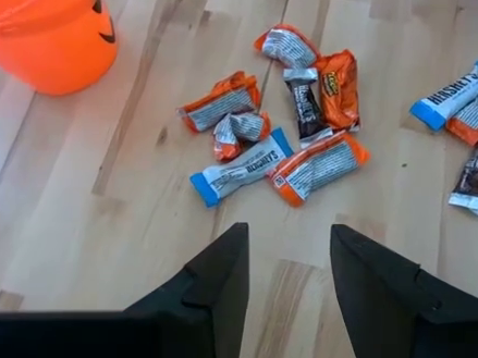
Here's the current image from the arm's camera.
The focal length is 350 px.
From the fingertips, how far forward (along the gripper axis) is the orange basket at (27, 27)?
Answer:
About 7.1 inches.
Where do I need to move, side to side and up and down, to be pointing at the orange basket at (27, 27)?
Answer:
Just 7.1 inches to the left and 2.8 inches up.
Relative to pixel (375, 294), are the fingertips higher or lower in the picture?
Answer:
In the picture, the fingertips appear higher than pixel (375, 294).
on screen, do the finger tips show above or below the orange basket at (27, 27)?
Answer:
The finger tips appear below the orange basket at (27, 27) in the image.
